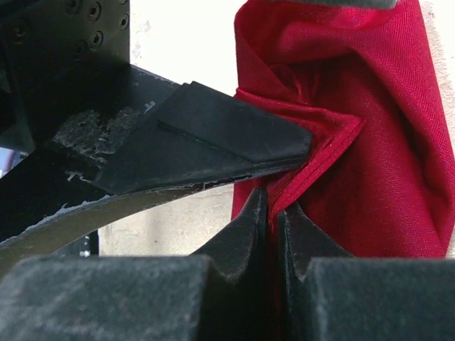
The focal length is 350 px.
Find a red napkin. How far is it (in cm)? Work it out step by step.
Location: (336, 68)
Edge pixels: (262, 108), (442, 108)
Apparent span = 442 - 262 = 180 px
Physical span ~ 6.6 cm
Distance = focal length * physical span / apparent span = 350 * 6.6 / 180 = 12.8 cm
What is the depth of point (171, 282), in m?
0.033
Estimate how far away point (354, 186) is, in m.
0.126
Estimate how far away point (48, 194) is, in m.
0.095
